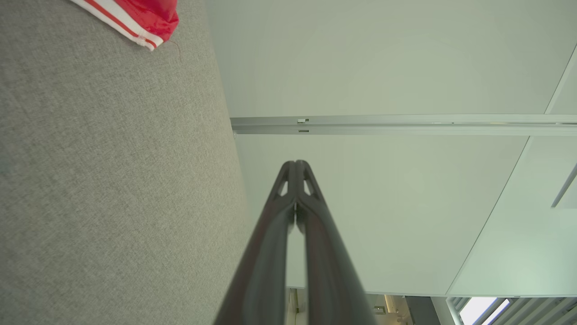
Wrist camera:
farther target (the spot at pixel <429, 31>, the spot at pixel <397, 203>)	The spot at pixel <397, 203>
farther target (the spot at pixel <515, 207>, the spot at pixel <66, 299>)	The spot at pixel <515, 207>
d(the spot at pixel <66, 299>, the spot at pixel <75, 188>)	0.069 m
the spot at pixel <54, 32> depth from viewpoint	0.116 m
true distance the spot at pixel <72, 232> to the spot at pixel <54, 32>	0.118 m
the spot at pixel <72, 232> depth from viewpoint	0.131 m
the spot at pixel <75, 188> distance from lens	0.132 m
